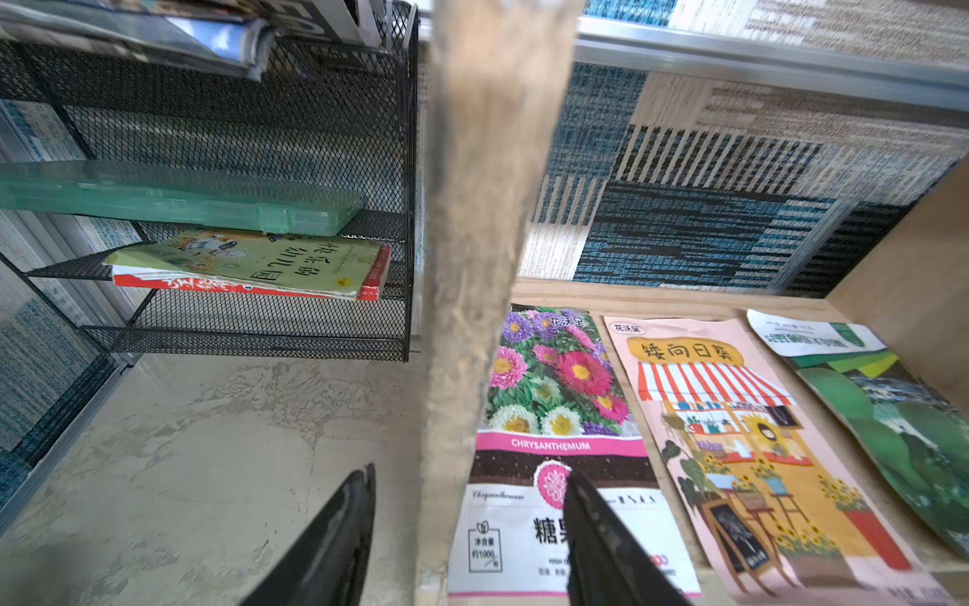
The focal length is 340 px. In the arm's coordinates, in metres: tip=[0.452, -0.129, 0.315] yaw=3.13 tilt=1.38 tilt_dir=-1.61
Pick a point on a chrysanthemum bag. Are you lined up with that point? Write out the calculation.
Chrysanthemum bag: at (555, 420)
Where the gripper would land if lowered straight down: (449, 576)
Offset right in the image ≈ 0.059 m
Offset up in the image ≈ 0.071 m
Image right, in the arm's axes = (cos(yaw), sin(yaw)) = (cos(3.13), sin(3.13)) = (-1.000, 0.012)
Image up, in the arm's axes = (-sin(yaw), cos(yaw)) = (-0.012, -1.000)
Move = offset right · image right + offset up · image up = 0.059 · (-1.000, 0.012) + 0.071 · (-0.012, -1.000) = (-0.060, -0.070) m
Target = tip + move = (0.452, -0.129) + (-0.060, -0.070) = (0.392, -0.199) m
Distance to move = √((-0.060)² + (-0.070)²) = 0.092 m
Lined up (within 0.02 m)? 0.092 ≥ 0.02, so no
